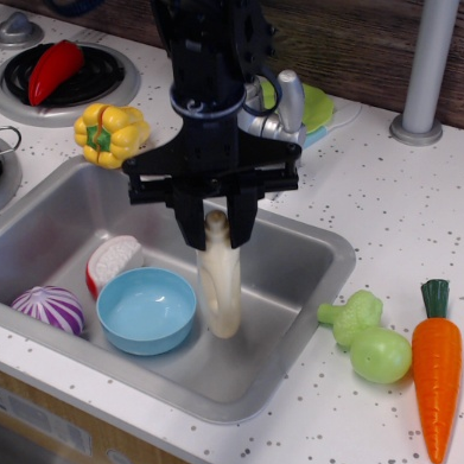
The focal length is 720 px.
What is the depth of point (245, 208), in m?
0.425
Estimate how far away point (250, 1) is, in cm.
32.9
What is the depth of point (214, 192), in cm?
42.5
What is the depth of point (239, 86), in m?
0.372
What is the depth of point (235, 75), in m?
0.359
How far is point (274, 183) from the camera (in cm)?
42.5
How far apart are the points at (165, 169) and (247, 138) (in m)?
0.052
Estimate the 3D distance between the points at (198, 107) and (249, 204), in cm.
7.7
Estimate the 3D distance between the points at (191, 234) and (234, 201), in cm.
3.7
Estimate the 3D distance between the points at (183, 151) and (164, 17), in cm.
8.5
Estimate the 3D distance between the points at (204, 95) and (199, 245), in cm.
11.1
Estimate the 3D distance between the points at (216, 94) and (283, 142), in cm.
6.9
